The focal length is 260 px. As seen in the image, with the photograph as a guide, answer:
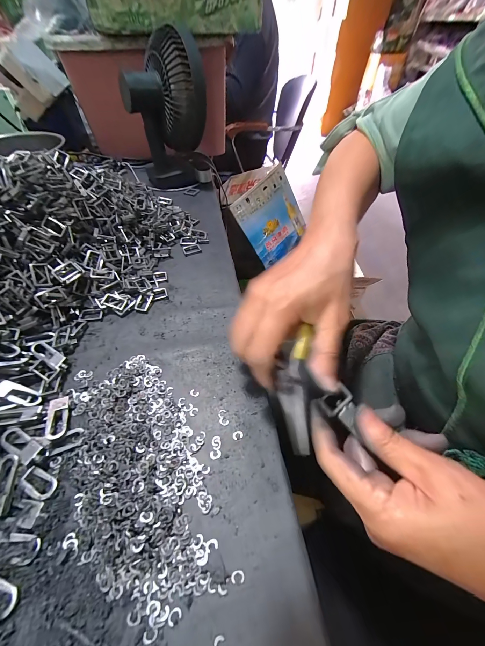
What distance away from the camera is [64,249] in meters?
0.300

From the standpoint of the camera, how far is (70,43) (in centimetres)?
45.5

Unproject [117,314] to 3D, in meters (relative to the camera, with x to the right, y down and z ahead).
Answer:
(-0.146, -0.010, 0.299)

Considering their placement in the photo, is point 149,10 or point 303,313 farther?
point 149,10

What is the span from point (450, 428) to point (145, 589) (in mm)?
238

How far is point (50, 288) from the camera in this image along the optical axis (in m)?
0.274

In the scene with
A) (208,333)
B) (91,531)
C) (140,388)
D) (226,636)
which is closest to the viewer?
(226,636)

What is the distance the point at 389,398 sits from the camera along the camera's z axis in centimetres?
28.3

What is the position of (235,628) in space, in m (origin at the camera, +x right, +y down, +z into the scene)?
(-0.004, 0.172, 0.145)

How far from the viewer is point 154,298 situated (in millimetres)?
312

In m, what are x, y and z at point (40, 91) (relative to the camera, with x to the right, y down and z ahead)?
(-0.393, -0.451, 0.499)

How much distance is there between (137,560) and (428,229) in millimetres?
336

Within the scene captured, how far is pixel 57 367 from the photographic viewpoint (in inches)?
9.64

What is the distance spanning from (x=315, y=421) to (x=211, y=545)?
0.351 feet

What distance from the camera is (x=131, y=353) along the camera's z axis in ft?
0.866

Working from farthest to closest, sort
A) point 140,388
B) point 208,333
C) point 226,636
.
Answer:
1. point 208,333
2. point 140,388
3. point 226,636

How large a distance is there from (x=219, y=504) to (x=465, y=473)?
0.155 m

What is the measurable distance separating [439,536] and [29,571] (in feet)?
0.784

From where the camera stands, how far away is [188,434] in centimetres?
21.2

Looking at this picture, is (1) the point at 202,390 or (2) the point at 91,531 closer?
(2) the point at 91,531

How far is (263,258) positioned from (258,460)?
662 mm

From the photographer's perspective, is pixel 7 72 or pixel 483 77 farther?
pixel 7 72

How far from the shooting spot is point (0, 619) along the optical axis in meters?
0.146
